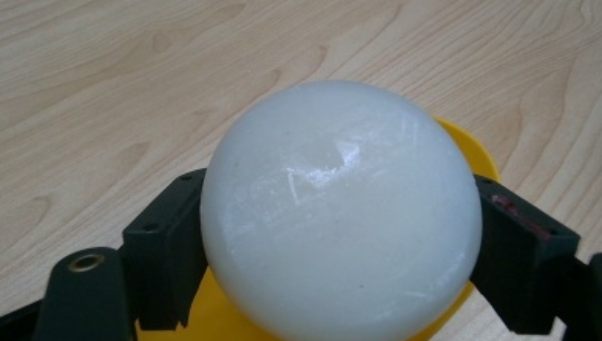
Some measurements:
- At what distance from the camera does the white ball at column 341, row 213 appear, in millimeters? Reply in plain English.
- The image puts the white ball at column 341, row 213 at a depth of 70 millimeters.
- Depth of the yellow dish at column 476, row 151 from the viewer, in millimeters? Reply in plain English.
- From where the picture was taken, the yellow dish at column 476, row 151 is about 103 millimeters away.
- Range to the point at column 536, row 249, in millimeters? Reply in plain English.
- From the viewpoint of this photo, the point at column 536, row 249 is 66 millimeters away.
